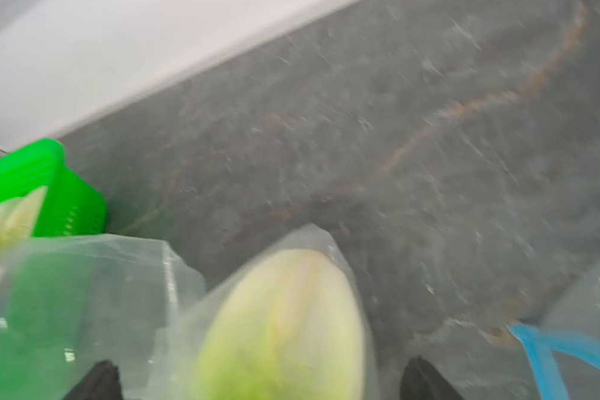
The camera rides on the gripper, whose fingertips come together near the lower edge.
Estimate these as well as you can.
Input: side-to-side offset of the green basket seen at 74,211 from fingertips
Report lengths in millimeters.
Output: Left: 212 mm
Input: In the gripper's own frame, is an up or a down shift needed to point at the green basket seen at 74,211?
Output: Down
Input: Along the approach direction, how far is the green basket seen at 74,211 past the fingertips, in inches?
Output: 12.5 in
